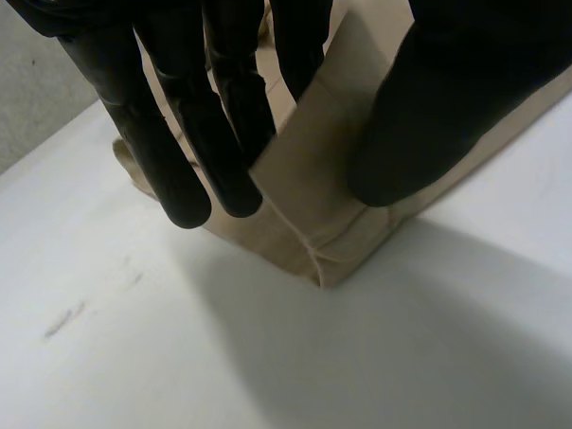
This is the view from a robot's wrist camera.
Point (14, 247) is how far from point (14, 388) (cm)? Roughly 18.4 centimetres in a straight line.
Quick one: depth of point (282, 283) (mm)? 144 millimetres or so.
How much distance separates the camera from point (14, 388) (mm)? 177 millimetres, roughly.
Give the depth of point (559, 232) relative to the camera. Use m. 0.112 metres from the camera.
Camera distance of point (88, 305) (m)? It's 0.197 metres away.
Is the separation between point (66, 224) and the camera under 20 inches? Yep.
